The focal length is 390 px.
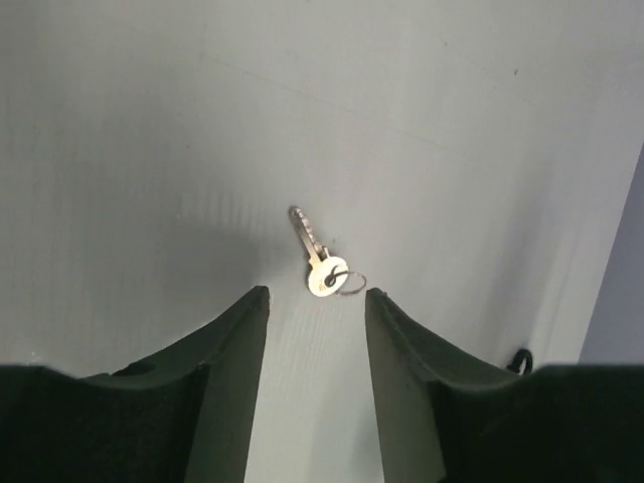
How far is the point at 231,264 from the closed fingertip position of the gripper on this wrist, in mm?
33

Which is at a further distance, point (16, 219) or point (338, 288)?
point (338, 288)

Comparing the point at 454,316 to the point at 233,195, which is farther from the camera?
the point at 454,316

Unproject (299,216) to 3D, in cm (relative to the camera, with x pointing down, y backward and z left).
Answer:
(-1.2, -15.7, 1.0)

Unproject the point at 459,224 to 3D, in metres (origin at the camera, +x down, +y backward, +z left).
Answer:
(-0.013, -0.232, -0.080)

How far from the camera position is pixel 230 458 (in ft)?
0.31

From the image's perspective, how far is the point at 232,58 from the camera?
126mm

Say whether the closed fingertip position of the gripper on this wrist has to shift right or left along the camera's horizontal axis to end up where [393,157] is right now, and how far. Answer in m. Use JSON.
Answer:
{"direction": "right", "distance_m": 0.036}

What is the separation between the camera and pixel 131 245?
12.0cm

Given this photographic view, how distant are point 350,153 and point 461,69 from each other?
0.09 meters

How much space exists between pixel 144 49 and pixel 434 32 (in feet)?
0.44

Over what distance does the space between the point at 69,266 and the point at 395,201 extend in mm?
138

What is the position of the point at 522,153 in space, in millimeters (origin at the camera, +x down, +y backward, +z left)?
(-63, -261, -133)

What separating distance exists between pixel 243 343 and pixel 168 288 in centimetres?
4.0

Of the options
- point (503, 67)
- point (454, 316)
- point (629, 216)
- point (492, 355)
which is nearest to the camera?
point (503, 67)

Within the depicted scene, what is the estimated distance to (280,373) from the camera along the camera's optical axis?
0.17 meters

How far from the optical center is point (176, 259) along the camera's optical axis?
130 millimetres

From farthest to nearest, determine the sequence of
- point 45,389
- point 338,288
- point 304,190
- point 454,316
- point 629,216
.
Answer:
point 629,216 > point 454,316 > point 338,288 > point 304,190 > point 45,389

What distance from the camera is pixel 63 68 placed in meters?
0.10

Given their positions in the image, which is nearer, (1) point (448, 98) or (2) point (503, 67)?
(1) point (448, 98)

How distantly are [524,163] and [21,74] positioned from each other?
27.3 cm

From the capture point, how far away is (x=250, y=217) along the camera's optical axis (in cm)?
14.3

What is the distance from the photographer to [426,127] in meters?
0.19

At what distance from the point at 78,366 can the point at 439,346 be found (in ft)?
0.35

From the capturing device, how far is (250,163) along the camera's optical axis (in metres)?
0.14

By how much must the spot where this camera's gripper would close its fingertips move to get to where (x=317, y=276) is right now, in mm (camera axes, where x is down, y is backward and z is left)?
(-6, -18, -1)

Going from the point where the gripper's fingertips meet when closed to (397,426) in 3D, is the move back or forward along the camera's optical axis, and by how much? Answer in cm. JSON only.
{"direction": "back", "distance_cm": 5.8}
